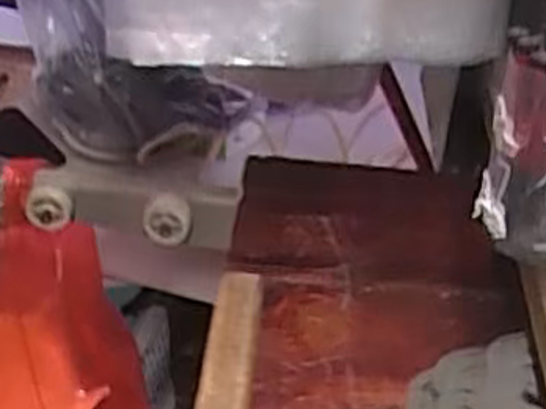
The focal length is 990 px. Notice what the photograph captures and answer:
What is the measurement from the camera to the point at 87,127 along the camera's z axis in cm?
117.2

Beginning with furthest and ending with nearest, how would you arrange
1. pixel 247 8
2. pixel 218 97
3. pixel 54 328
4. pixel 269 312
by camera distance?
pixel 218 97
pixel 54 328
pixel 269 312
pixel 247 8

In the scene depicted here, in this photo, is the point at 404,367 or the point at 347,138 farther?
the point at 347,138

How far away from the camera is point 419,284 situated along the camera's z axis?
0.789 metres

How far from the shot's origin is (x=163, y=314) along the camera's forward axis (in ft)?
4.432

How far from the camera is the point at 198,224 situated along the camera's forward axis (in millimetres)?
919

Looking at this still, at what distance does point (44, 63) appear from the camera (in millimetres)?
1159

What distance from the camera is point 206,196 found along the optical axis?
35.53 inches

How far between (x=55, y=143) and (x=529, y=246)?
2.519 ft

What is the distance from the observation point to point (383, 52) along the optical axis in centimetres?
69.7

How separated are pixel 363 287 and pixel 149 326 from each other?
25.44 inches

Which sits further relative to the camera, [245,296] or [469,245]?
[469,245]

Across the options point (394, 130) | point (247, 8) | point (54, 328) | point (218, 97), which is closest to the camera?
point (247, 8)

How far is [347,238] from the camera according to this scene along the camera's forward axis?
820mm

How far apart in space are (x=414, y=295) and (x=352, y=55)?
0.202m

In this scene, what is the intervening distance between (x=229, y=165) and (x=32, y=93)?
10.61 inches

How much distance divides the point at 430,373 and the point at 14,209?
426mm

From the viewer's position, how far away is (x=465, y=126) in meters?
1.167

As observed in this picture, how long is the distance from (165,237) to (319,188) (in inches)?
5.73

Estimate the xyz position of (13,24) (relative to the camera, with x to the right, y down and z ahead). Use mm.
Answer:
(-363, -252, 1385)

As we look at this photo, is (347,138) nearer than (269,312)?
No

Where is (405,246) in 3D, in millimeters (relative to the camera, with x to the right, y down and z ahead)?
(110, 35, 828)

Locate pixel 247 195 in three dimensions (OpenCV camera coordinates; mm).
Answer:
(-23, -8, 885)
